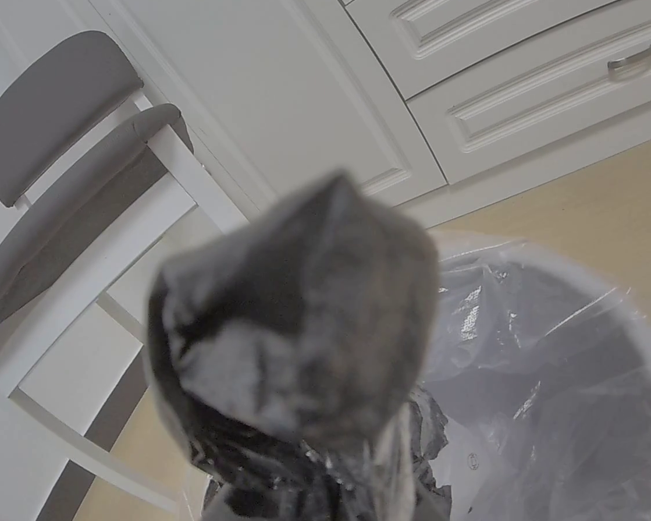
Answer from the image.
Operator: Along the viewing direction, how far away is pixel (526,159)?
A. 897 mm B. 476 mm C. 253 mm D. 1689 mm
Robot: B
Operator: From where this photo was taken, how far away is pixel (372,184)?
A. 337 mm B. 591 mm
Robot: B
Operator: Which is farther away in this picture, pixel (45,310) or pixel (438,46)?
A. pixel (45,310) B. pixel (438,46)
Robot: B
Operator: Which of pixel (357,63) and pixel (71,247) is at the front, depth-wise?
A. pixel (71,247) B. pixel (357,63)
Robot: A
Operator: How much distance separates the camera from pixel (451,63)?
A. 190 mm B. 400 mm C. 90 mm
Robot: B
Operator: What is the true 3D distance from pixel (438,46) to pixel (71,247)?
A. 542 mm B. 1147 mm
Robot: A
